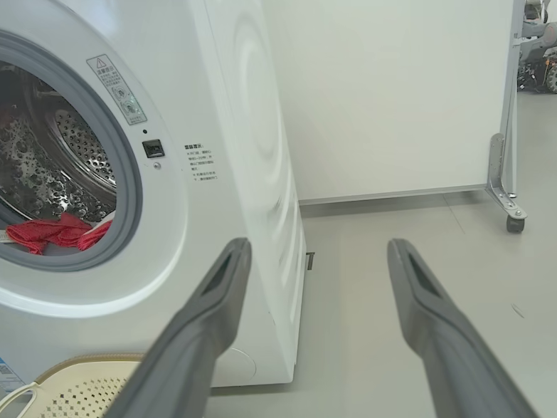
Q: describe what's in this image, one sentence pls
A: Two grey gripper fingers point toward an open white front-loading washer with red cloth at its opening, with a cream basket below and a white panel on a wheeled stand behind.
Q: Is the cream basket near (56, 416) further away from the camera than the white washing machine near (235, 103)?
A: Yes.
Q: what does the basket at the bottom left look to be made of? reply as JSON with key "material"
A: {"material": "plastic"}
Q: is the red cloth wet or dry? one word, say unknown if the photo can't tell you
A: Unknown
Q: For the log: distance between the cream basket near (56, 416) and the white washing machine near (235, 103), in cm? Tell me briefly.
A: Somewhere around 57.0 centimetres.
